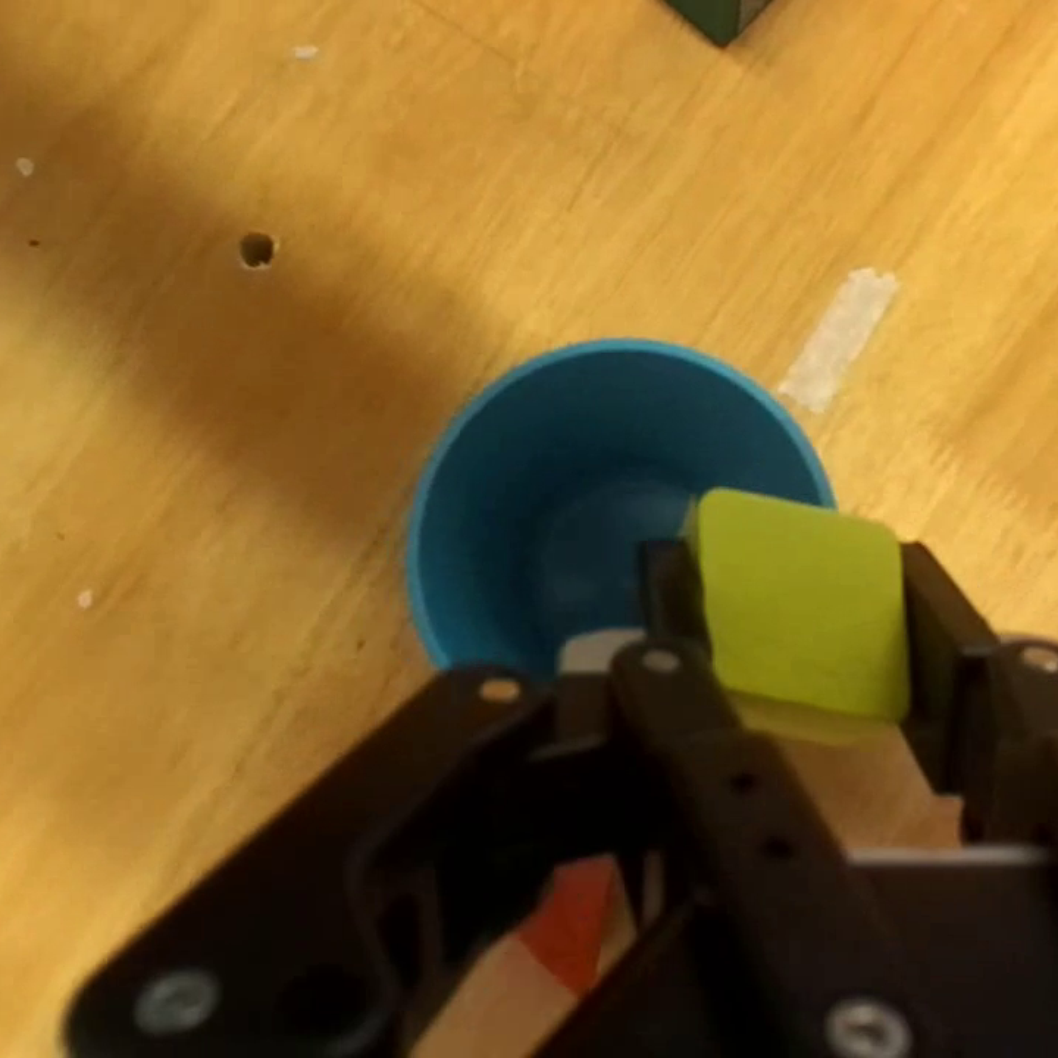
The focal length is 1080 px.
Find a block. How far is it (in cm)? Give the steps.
Position in the image: (800, 563)
Opposite edges: (790, 503), (809, 737)
Span in pixels = √((809 - 790)² + (737 - 503)²) = 235 px
Physical span ≈ 3.5 cm
Depth = focal length × physical span / span in pixels = 1080 × 3.5 / 235 = 16.1 cm
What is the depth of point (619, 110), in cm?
29.2
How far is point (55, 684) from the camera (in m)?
0.29
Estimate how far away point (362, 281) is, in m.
0.29
